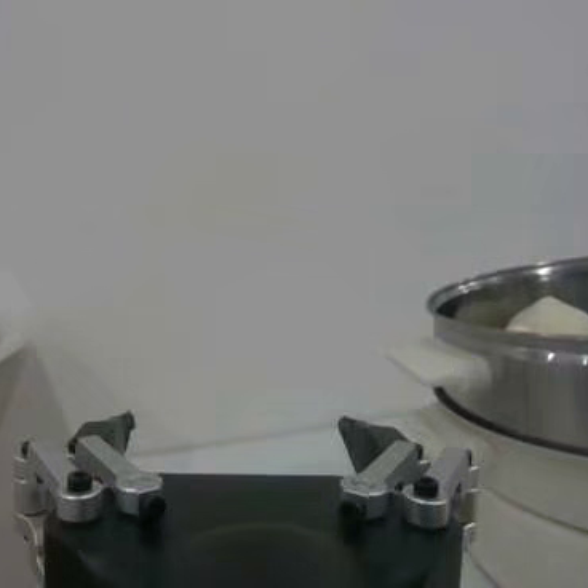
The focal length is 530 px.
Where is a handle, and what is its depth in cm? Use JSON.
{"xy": [448, 368], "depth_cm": 36.9}
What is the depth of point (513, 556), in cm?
38.0
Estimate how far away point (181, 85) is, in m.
0.690
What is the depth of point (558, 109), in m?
0.668
